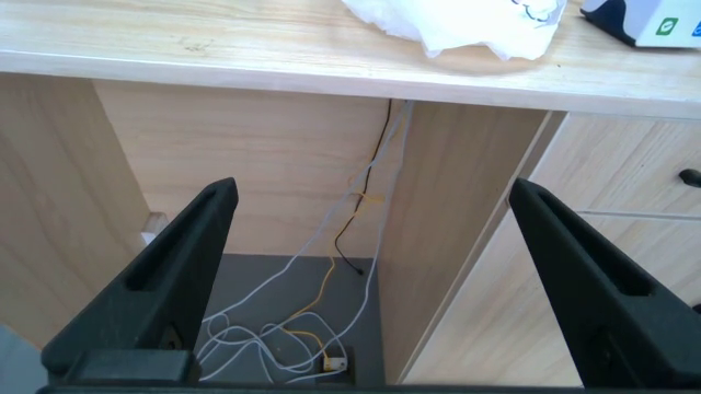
Say the depth of the surface at (240, 265).
~126.3 cm
The surface at (188, 158) — depth?
~97.8 cm
How much farther off is the surface at (309, 208) than the surface at (501, 189)?
~68.7 cm
If I'm looking through this camera, how far away is the surface at (369, 177)?
~102.5 cm
Give the depth of the surface at (135, 206) relative to the camera.
~102.9 cm
Please compute the straight-line distance between the surface at (135, 206) and the surface at (188, 158).
~22.5 cm
So how far away from us is the surface at (272, 143) in this picture?
~94.4 cm
